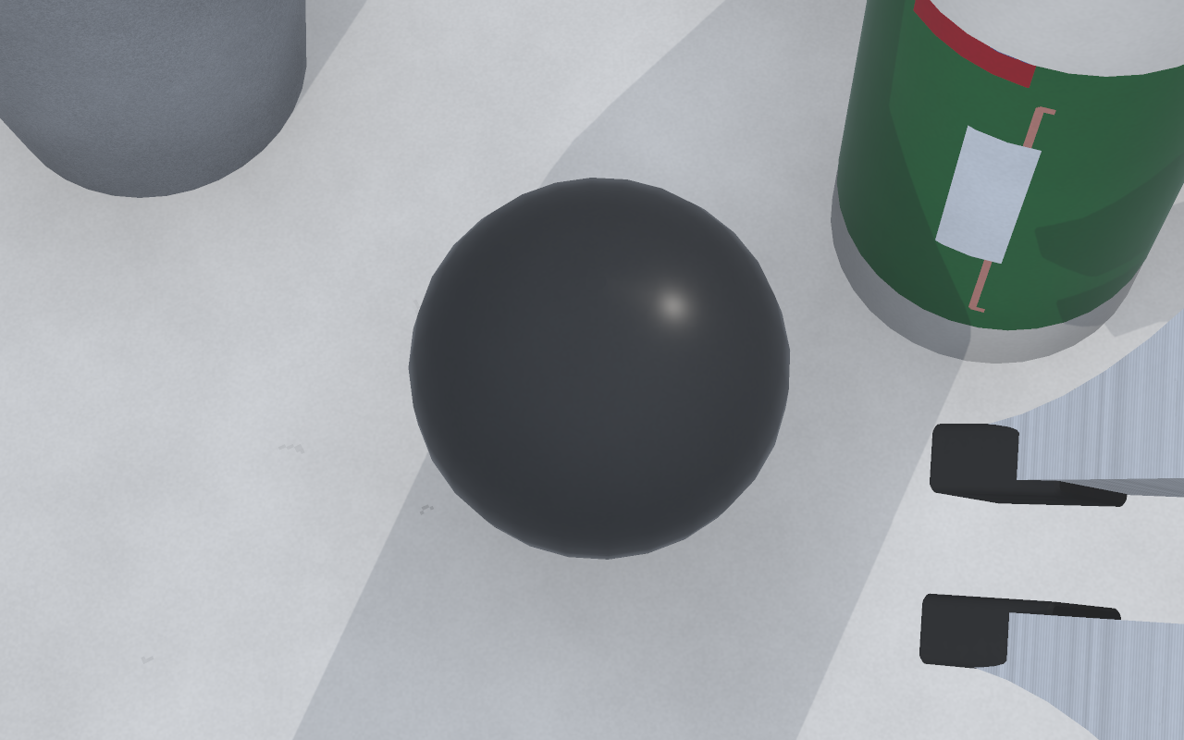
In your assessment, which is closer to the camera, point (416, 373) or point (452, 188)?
point (416, 373)

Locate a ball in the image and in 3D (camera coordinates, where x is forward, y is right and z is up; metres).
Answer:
(599,368), at (0.314, 0.001, 0.000)

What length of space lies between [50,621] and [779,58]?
0.185 metres

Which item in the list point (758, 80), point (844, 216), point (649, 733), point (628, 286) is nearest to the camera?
point (628, 286)

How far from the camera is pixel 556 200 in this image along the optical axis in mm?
331

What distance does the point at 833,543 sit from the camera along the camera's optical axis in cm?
36.8

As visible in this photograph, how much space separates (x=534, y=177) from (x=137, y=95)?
8.4 cm

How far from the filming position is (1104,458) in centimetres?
23.8

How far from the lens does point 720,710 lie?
35.5cm

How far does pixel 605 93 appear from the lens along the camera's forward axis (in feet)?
1.346

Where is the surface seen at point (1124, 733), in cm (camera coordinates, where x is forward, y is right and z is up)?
(23.0, 6.2, -4.2)

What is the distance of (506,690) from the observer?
14.09 inches

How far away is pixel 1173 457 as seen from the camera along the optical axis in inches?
9.03

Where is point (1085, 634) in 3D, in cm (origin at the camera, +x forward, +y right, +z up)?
(23.7, 5.9, -3.2)

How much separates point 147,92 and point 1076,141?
164 millimetres

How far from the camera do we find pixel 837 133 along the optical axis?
0.405 m

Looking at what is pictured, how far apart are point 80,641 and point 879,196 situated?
0.547ft
